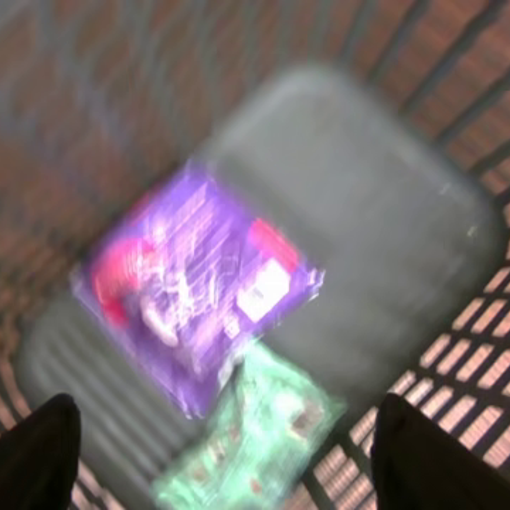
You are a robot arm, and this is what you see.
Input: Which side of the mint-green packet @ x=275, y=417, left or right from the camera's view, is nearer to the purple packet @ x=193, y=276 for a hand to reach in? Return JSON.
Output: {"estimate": "left"}
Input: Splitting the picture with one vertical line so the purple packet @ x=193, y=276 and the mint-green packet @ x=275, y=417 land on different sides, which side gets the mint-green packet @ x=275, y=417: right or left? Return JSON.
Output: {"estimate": "right"}
